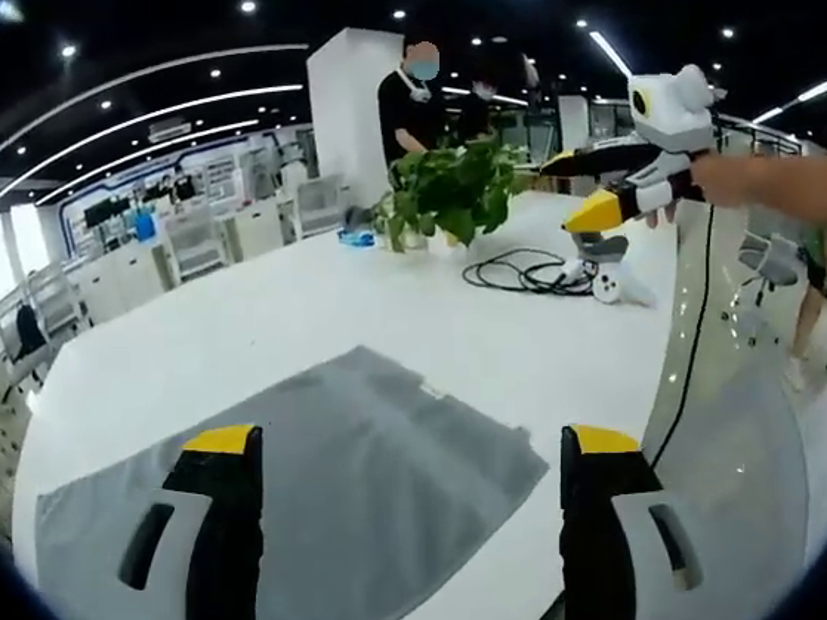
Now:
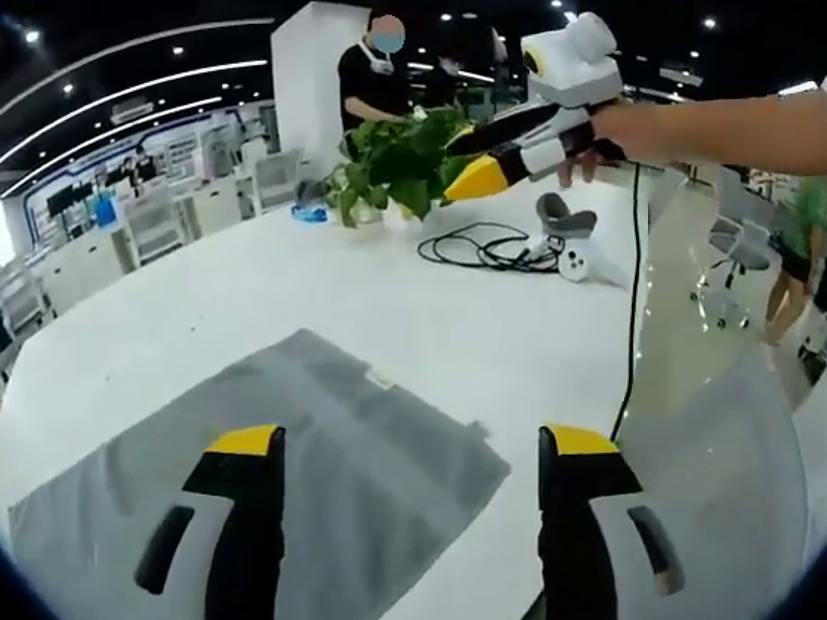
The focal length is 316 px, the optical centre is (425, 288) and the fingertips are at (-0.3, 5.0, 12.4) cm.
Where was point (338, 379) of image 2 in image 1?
[394, 390]
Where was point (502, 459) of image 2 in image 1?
[542, 459]
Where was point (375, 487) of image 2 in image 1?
[430, 484]
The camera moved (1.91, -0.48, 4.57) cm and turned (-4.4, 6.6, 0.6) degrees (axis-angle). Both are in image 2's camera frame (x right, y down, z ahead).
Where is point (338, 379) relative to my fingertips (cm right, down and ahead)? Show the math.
Match in image 1: (394, 390)
Lens distortion: too large to triangulate
Depth ~ 35.7 cm
Right of the camera ~ -10.4 cm
Down from the camera ~ 10.8 cm
Offset = (right, down, depth) - fingertips = (-10.4, 10.8, 35.7) - (-0.3, 5.0, 12.4) = (-10.1, 5.8, 23.3) cm
Between the fingers? no
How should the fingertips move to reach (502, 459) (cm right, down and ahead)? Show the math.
Match in image 1: (542, 459)
Lens distortion: too large to triangulate
Depth ~ 25.8 cm
Right of the camera ~ 7.3 cm
Down from the camera ~ 16.0 cm
Offset = (right, down, depth) - fingertips = (7.3, 16.0, 25.8) - (-0.3, 5.0, 12.4) = (7.6, 11.0, 13.4) cm
Between the fingers? no
